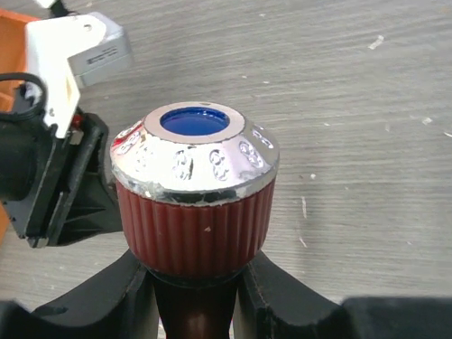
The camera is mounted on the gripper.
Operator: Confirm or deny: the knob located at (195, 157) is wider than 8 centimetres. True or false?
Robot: false
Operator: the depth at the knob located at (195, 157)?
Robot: 81 millimetres.
